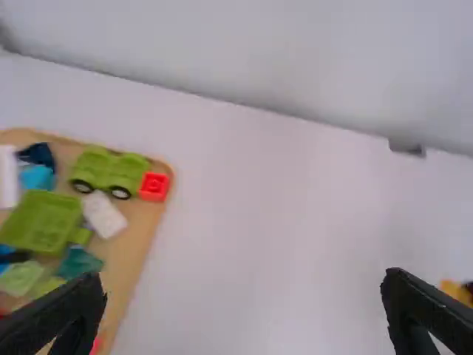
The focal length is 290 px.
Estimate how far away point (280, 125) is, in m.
0.504
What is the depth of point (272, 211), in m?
0.403
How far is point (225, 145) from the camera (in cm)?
46.1
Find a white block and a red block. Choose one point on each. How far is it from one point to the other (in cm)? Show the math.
White block: pixel (104, 215), depth: about 35.1 cm
Red block: pixel (154, 187), depth: about 37.3 cm
Gap across the image: about 6.5 cm
Depth gap = 37.3 - 35.1 = 2.2 cm
Total distance = sqrt(gap across the image^2 + depth gap^2) = sqrt(6.5^2 + 2.2^2) = 6.9 cm
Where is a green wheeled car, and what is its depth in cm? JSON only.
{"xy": [110, 171], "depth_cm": 37.5}
